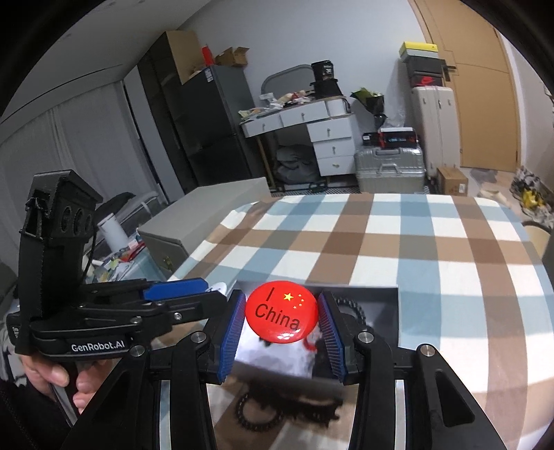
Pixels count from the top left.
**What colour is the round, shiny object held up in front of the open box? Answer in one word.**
Red

**Give me the range from the camera to the point at <117, 212>. Tell me briefly.**
Somewhere near 1626 mm.

**The spot at pixel <281, 317>: more than 200 mm from the lens or not?**
no

**Which is further into the scene, the point at <133, 207> or the point at <425, 143>? Tell me briefly.**
The farther one is the point at <133, 207>.

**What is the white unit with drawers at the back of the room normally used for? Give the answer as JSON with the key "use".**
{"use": "storing things"}

**Say which is nearer to the lens: the point at <135, 245> or the point at <263, 140>. Tell me briefly.**
Closer: the point at <135, 245>

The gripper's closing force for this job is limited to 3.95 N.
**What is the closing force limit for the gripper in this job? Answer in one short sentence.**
The gripper's closing force is limited to 3.95 N.

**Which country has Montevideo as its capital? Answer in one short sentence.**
Montevideo is the capital of Uruguay.

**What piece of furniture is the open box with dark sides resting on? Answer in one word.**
Table

